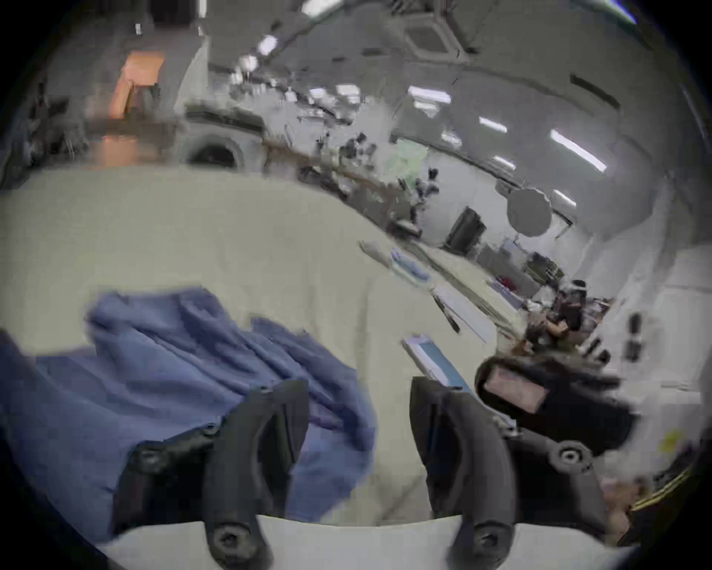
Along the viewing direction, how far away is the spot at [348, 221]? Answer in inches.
34.1 in
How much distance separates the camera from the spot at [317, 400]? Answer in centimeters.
20.3 cm
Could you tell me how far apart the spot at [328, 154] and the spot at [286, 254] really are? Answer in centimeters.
686.2 cm
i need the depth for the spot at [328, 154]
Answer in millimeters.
5862 mm
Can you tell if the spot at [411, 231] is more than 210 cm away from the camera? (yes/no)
yes
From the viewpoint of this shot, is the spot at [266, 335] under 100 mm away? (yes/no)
no
